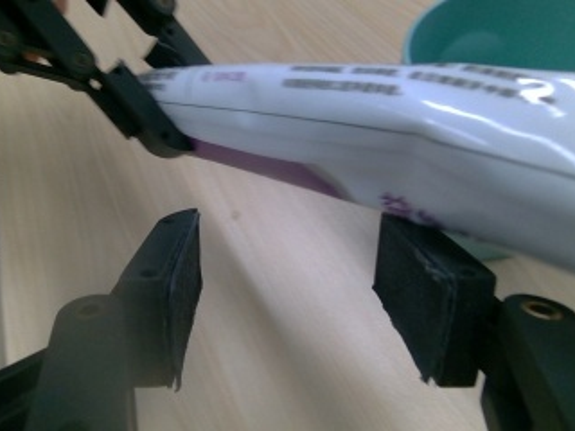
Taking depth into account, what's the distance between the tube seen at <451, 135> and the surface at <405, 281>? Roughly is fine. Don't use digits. three centimetres
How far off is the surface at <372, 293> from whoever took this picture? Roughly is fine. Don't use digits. twenty centimetres
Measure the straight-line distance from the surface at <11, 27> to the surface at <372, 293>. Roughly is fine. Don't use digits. nineteen centimetres
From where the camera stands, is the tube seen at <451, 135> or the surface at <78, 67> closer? the tube seen at <451, 135>
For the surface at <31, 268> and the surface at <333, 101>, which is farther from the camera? the surface at <31, 268>
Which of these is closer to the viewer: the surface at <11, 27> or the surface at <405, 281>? the surface at <405, 281>
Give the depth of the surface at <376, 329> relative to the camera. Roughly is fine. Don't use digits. nineteen centimetres
